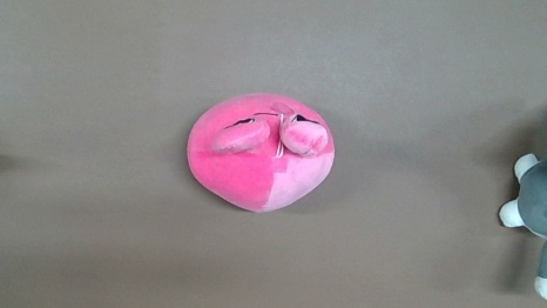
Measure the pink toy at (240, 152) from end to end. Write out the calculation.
True span: about 18.4 cm
Opposite edges: (188, 152), (333, 152)
Apparent span = 333 - 188 = 145 px
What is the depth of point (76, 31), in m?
0.64
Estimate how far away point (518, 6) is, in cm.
64.0
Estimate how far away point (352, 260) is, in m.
0.70
